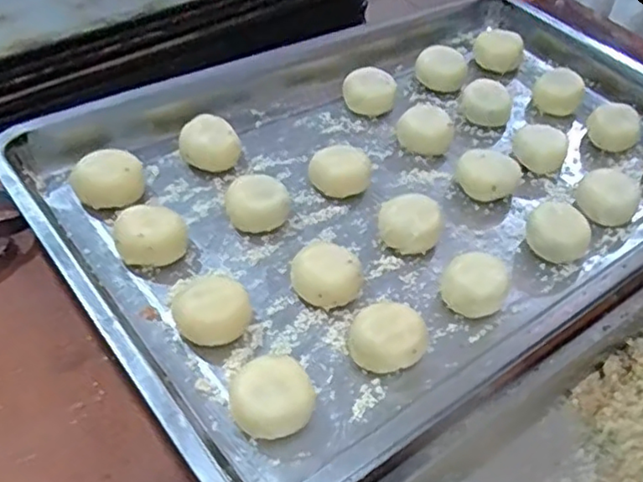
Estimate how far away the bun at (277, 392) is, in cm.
39.4
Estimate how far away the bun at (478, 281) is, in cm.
47.5
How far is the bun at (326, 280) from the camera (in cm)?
47.0
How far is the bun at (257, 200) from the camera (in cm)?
50.4
